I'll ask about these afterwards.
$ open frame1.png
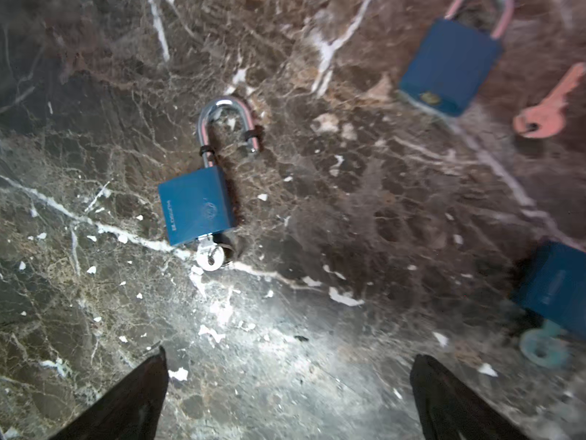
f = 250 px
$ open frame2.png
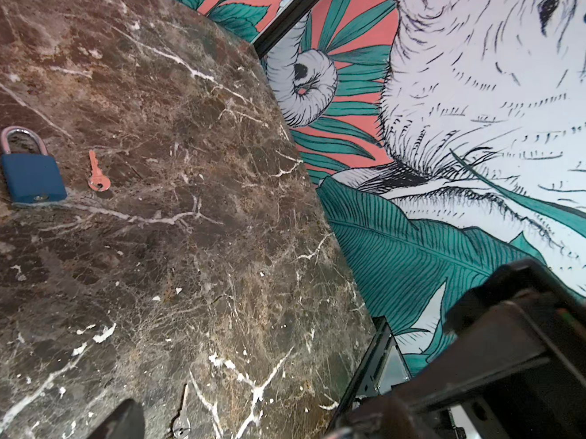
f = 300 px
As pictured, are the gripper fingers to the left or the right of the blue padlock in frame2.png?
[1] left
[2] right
2
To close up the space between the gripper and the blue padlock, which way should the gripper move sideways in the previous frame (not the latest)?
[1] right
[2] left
1
